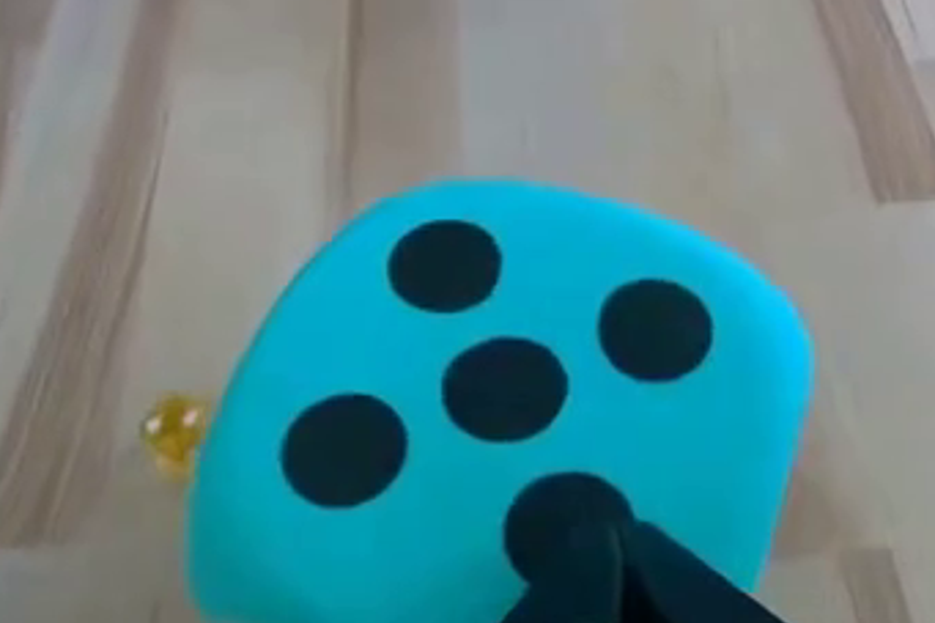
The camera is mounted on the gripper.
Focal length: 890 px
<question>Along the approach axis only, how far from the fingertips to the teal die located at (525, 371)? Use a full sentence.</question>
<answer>The forward distance from the fingertips along the tool axis to the teal die located at (525, 371) is 2.4 centimeters.</answer>
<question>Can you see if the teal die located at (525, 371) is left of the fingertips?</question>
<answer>yes</answer>
